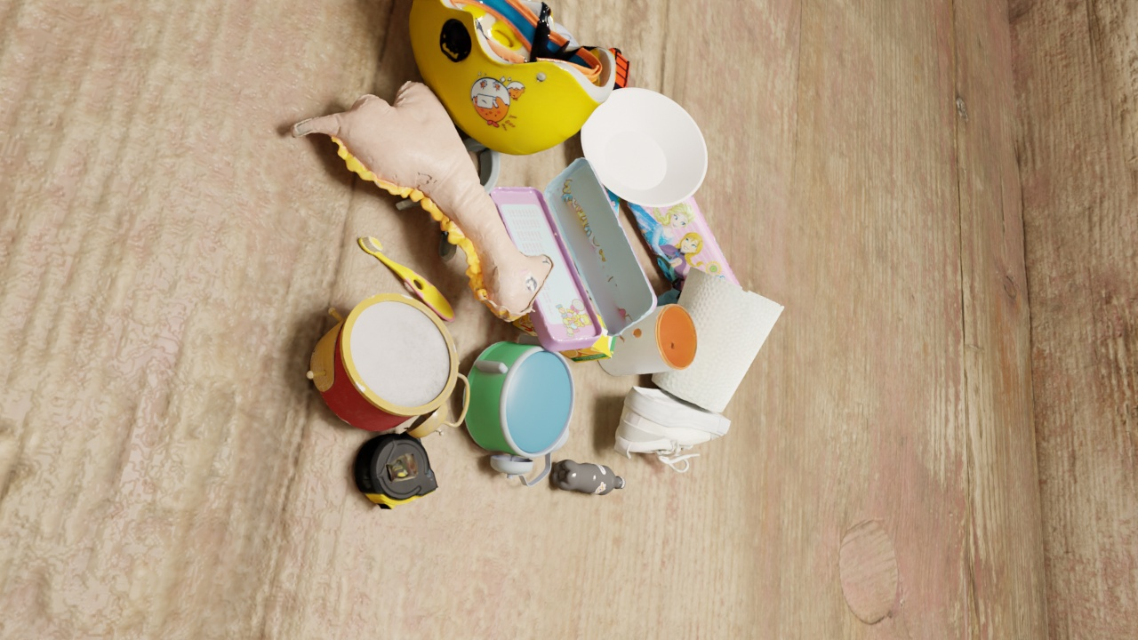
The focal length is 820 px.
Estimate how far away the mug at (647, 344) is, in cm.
103.5
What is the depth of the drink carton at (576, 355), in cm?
96.5
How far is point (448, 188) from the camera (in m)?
0.779
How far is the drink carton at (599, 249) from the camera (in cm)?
104.7
